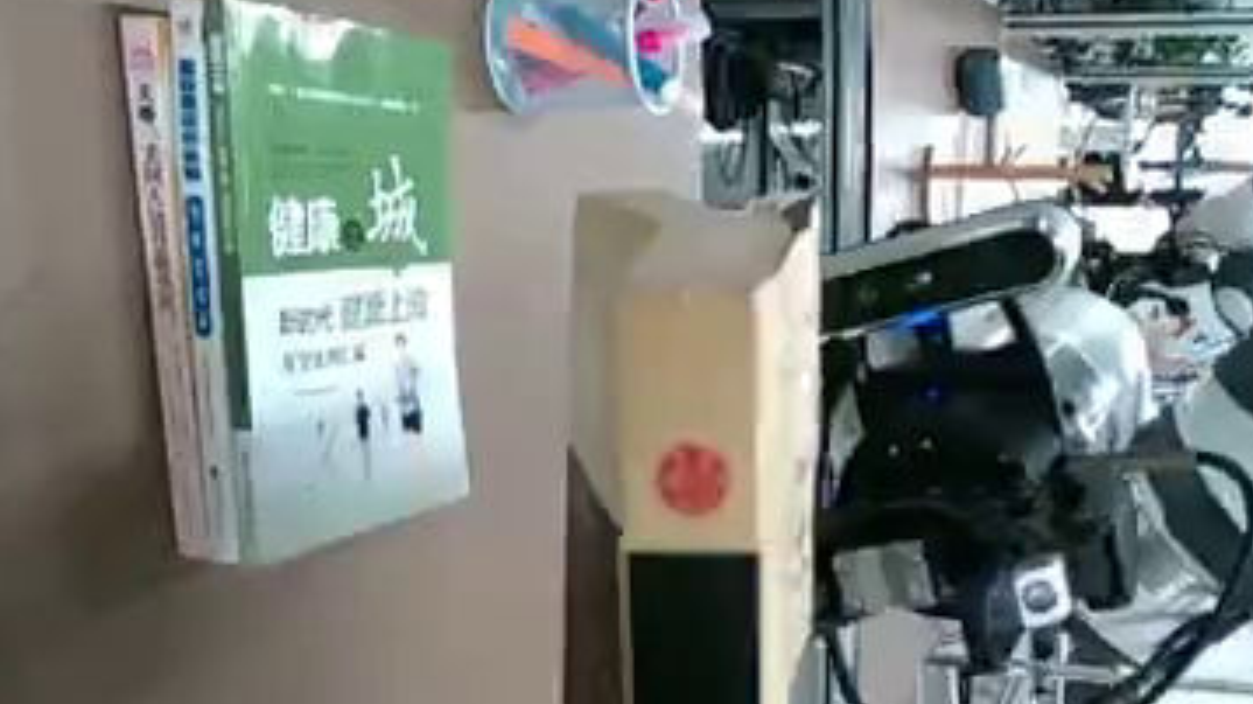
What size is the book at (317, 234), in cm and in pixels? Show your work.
Actual span ≈ 23.6 cm
Opposite edges: (308, 14), (331, 539)
Span in the image = √((331 - 308)² + (539 - 14)²) = 526 px
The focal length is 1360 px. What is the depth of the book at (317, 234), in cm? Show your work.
Distance = focal length · actual span / span in the image = 1360 · 23.6 / 526 = 61.0 cm
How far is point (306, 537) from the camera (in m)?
0.627
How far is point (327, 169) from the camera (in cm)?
61.4
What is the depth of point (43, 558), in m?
0.532
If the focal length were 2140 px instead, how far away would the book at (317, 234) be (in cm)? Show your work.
Distance = focal length · actual span / span in the image = 2140 · 23.6 / 526 = 96.0 cm
